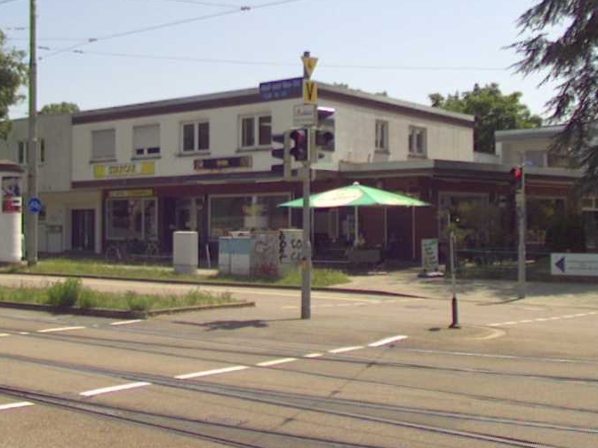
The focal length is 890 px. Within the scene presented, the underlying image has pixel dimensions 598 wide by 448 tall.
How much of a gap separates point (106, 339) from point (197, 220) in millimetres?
28257

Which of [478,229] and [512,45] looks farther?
[512,45]

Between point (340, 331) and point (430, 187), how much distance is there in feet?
73.2

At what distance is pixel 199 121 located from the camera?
37.0 m

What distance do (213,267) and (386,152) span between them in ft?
30.3

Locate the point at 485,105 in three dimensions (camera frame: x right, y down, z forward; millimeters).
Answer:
(11738, -7412, 58584)

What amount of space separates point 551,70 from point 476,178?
5148 mm

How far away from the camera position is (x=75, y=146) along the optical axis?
137 feet

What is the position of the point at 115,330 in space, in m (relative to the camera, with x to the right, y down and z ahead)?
(-2.89, 1.64, 13.76)

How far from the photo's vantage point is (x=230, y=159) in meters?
36.0

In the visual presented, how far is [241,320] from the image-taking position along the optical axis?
14950mm

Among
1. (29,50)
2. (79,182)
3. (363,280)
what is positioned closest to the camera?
(363,280)

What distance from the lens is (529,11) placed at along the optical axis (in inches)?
1304

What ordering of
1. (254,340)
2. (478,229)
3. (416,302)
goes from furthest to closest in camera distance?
1. (478,229)
2. (416,302)
3. (254,340)

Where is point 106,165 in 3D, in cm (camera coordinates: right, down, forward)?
(-897, -263, 4036)

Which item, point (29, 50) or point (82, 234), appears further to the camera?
point (82, 234)

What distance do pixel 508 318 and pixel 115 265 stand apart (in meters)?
22.6

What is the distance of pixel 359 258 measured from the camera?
94.9ft

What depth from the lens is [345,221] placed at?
35444 mm

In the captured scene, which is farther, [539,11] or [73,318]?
[539,11]

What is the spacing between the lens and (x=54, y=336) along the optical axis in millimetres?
12811

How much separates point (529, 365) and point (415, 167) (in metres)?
23.0

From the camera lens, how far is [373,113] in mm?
37669
